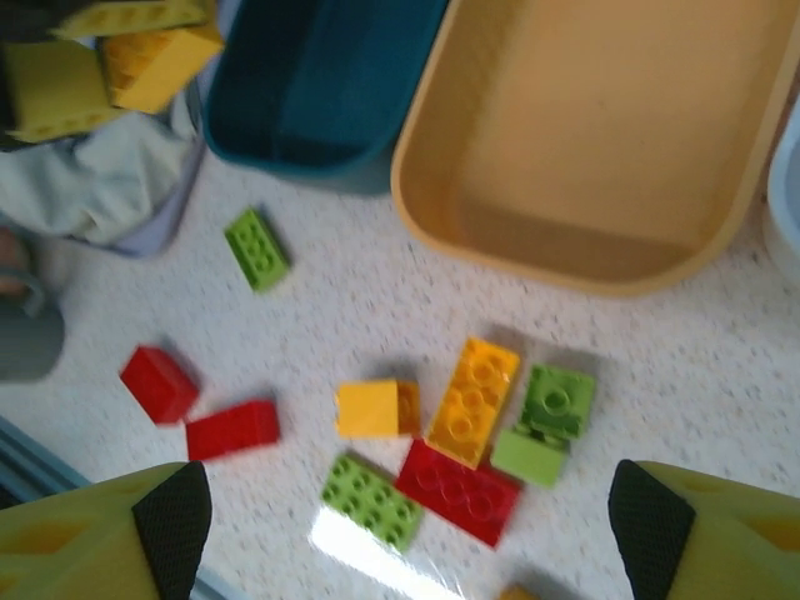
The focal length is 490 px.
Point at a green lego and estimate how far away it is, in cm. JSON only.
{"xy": [356, 493], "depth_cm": 29.4}
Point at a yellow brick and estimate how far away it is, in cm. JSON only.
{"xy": [470, 406], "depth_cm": 26.7}
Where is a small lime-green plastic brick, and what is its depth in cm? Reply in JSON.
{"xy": [559, 394], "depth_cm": 24.7}
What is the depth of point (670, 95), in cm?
27.0
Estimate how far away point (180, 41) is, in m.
0.20
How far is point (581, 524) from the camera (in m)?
0.25
